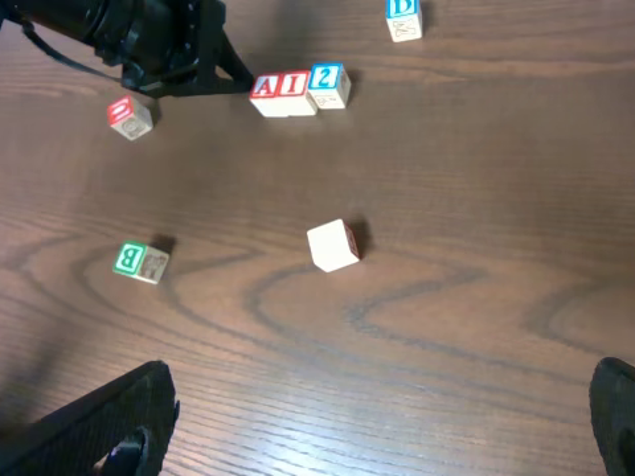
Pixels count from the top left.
(1) From the jaws, how far left or right is the block @ (331, 237)? Report lengths in cm. Use signs: + is right.
Solution: -3.7
(2) to point at the red-faced cube @ (293, 93) how must the gripper move in left right and up down
Report lengths in cm. Use signs: + is right and down.
Solution: (-8.0, -2.6)
(3) Tell me the distance from the camera to the block @ (331, 237). Report lengths in cm.
Solution: 34.1
